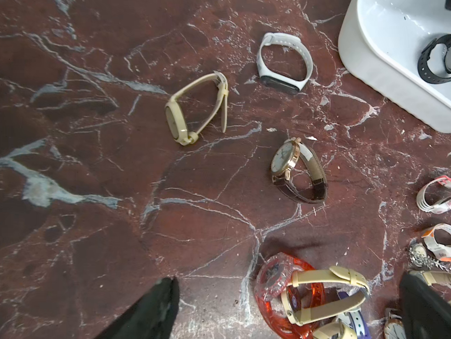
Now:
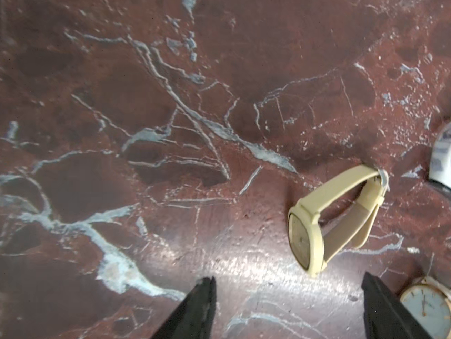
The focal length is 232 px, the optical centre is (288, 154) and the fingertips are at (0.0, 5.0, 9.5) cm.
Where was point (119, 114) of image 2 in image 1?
[24, 79]
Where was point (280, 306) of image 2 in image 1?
[183, 189]
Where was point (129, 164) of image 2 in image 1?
[38, 110]
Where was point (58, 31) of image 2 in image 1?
out of view
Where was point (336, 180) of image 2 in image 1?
[189, 84]
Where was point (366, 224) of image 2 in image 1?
[220, 108]
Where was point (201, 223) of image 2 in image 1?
[103, 141]
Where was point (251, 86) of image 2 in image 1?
[119, 47]
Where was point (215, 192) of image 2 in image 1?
[109, 117]
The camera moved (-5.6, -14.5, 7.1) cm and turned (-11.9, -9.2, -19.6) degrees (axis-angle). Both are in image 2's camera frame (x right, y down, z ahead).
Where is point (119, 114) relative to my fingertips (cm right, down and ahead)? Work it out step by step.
Same point in image 1: (24, 79)
Lens distortion: small
Without the rotation = (24, 79) rotated by (11.9, 9.2, 19.6) degrees = (116, -42)
Shift in y = -42 - 114 = -156 px
Pixels from centre = -42 - 154 = -196 px
Depth = (focal length * move down - pixels from centre * move ahead) / shift = (232 * (-14.5) - (-196) * 7.1) / (-156) = (-3364 - (-1391.6)) / (-156) = -1972.4 / (-156) = 12.6 cm
Right of the camera = (x - centre x) * depth / focal length = (119 - 288) * 12.6 / 232 = -9.2 cm
Down from the camera = (y - centre y) * depth / focal length = (114 - 154) * 12.6 / 232 = -2.2 cm
From the fingertips = (right, down, depth) - fingertips = (-9.2, -2.2, 12.6) - (0.0, 5.0, 9.5) = (-9.2, -7.2, 3.1) cm
Between the fingers? no
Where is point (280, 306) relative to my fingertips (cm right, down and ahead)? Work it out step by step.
Same point in image 1: (183, 189)
Lens distortion: small
Without the rotation = (183, 189) rotated by (11.9, 9.2, 19.6) degrees = (227, 112)
Shift in y = 112 - 306 = -194 px
Pixels from centre = 112 - 154 = -42 px
Depth = (focal length * move down - pixels from centre * move ahead) / shift = (232 * (-14.5) - (-42) * 7.1) / (-194) = (-3364 - (-298.2)) / (-194) = -3065.8 / (-194) = 15.8 cm
Right of the camera: about -0.5 cm
Down from the camera: about 9.7 cm
From the fingertips = (right, down, depth) - fingertips = (-0.5, 9.7, 15.8) - (0.0, 5.0, 9.5) = (-0.5, 4.7, 6.3) cm
Between the fingers? no
